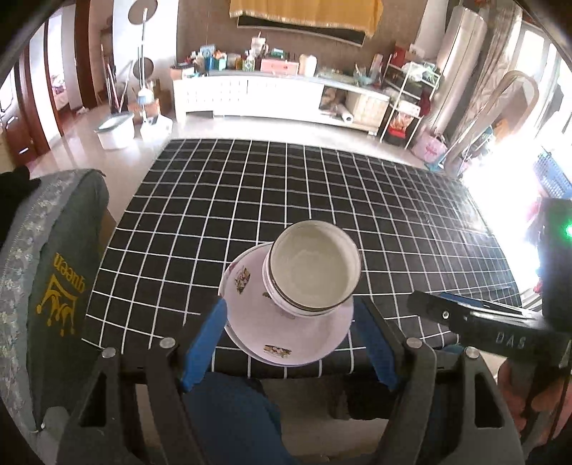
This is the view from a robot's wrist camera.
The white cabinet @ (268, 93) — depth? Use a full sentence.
Looking through the camera, the white cabinet @ (268, 93) is about 139.5 cm away.
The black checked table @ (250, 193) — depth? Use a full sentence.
Looking through the camera, the black checked table @ (250, 193) is about 42.7 cm away.
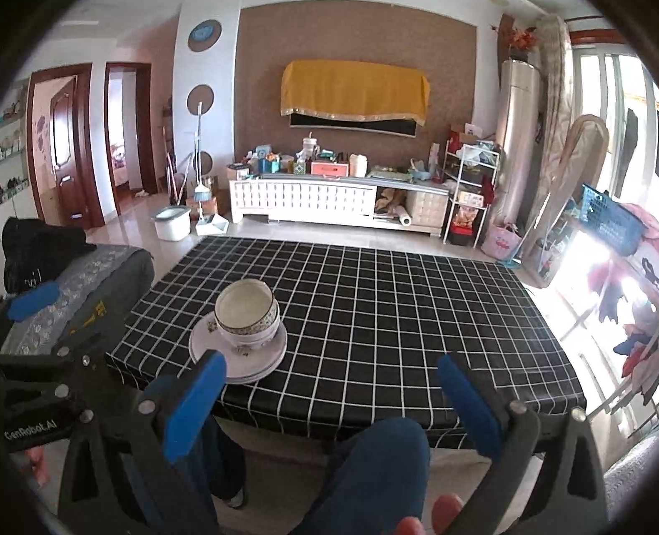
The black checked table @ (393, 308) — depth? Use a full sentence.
Looking through the camera, the black checked table @ (393, 308) is about 59.8 cm away.
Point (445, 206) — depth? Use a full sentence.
Looking through the camera, point (445, 206) is about 187.3 cm away.
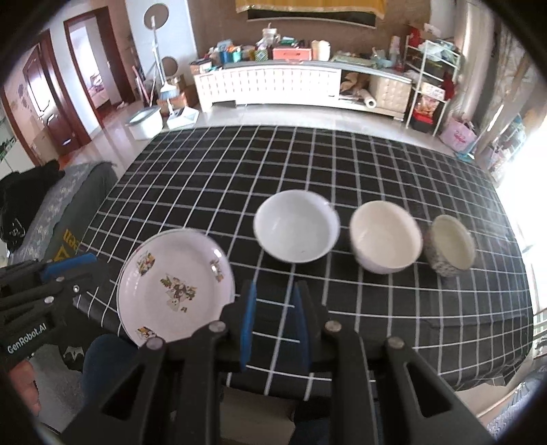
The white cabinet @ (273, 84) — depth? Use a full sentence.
Looking through the camera, the white cabinet @ (273, 84) is about 133.5 cm away.
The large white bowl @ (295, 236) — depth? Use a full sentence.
Looking through the camera, the large white bowl @ (295, 236) is about 31.5 cm away.
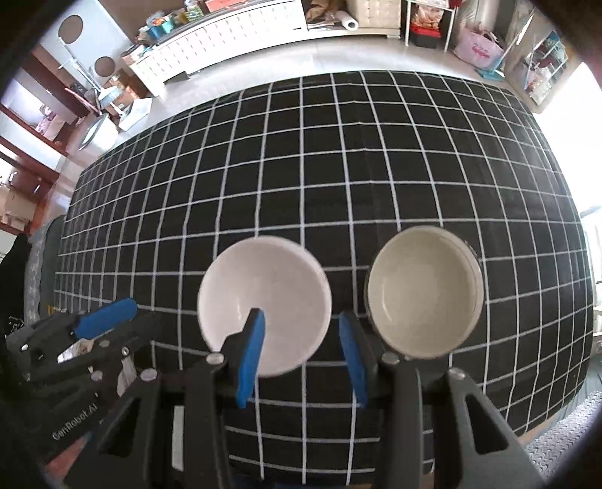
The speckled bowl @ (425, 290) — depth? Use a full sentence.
Looking through the camera, the speckled bowl @ (425, 290) is about 16.6 cm away.
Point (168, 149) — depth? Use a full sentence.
Looking through the camera, point (168, 149) is about 32.0 cm away.
